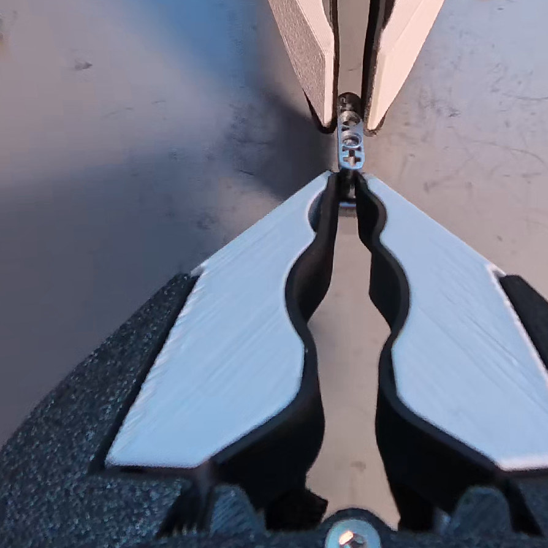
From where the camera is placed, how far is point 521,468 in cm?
6.1

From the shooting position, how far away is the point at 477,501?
0.191 ft

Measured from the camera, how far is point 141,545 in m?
0.06

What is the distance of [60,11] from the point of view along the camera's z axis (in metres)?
0.20

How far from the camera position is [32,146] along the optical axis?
0.627 feet

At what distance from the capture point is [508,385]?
7.1cm

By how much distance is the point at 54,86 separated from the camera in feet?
0.64
